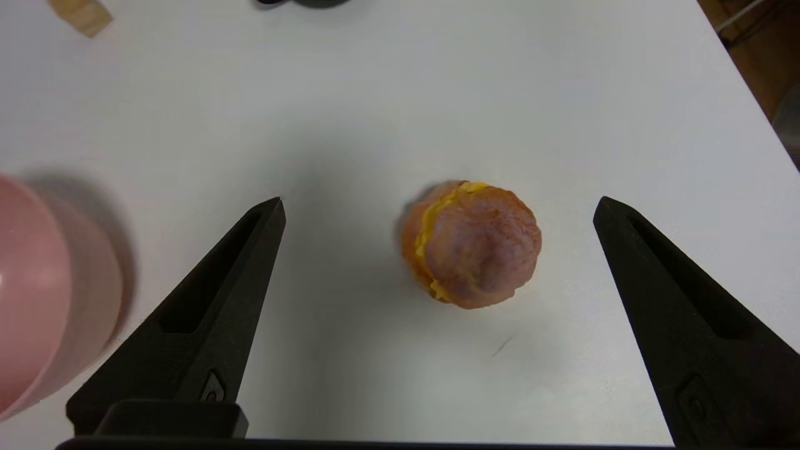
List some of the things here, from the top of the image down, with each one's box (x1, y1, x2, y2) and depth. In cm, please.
1. pink cup: [0, 175, 122, 421], 29.9 cm
2. small brown sandwich toy: [401, 181, 542, 309], 20.5 cm
3. black object: [59, 198, 800, 450], 6.8 cm

